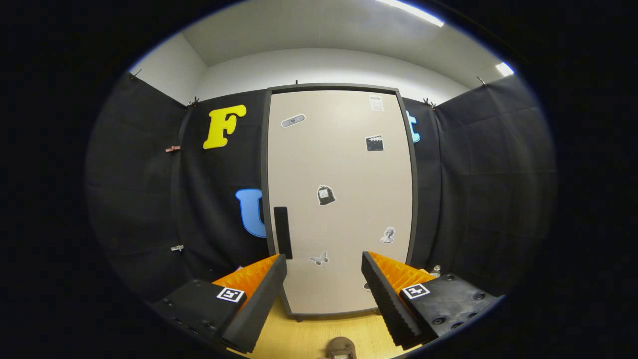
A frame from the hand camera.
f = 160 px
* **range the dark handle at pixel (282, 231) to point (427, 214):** 98.3 cm
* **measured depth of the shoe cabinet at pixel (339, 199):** 38.3 cm
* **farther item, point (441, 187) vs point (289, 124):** point (441, 187)
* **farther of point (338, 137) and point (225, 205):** point (225, 205)
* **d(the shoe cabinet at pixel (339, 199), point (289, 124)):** 24.7 cm
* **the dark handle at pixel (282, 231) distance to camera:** 38.3 cm
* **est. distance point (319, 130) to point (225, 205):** 71.2 cm
